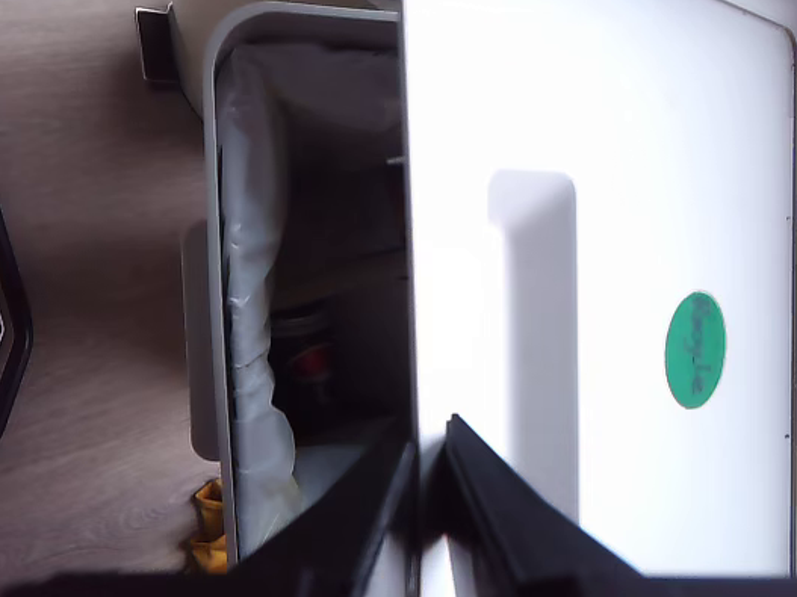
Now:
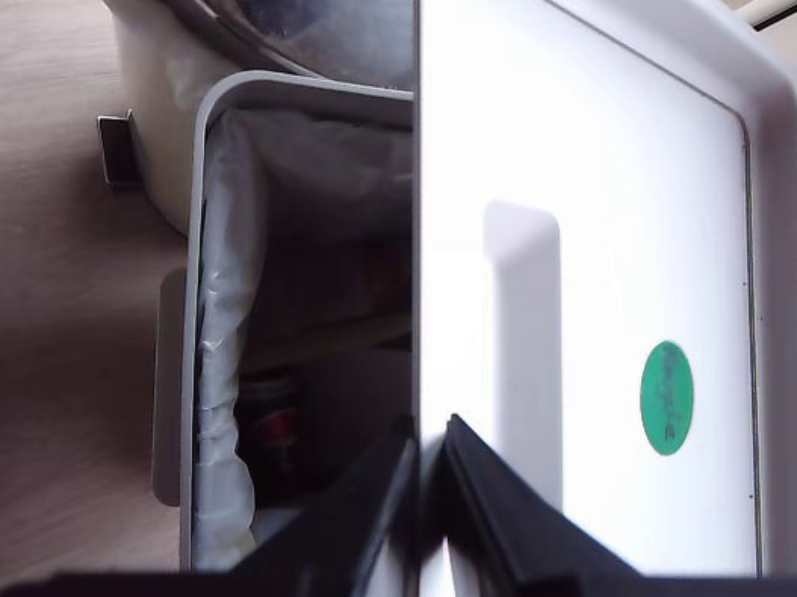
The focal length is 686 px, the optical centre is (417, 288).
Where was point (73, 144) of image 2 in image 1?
[110, 37]
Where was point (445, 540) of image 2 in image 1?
moved
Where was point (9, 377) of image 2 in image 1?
[47, 271]
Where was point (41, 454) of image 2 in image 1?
[78, 348]
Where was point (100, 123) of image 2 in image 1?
[138, 16]
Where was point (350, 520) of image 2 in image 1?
on the gripper
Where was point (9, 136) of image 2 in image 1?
[46, 26]
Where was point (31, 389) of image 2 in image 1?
[68, 285]
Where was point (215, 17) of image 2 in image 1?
out of view
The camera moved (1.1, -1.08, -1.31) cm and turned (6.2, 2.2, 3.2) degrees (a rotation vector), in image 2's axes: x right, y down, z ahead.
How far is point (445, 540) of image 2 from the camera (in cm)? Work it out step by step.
In image 1: it moved, so can't triangulate
Depth by eye ~ 11.4 cm
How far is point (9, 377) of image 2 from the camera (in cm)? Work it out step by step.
In image 1: (47, 271)
Lens distortion: small
Corrected for the turn = (47, 271) rotated by (-6.2, -2.2, -3.2) degrees = (12, 368)
Parallax in y = 368 - 377 = -9 px, too small to triangulate
Depth by eye ~ 81.7 cm
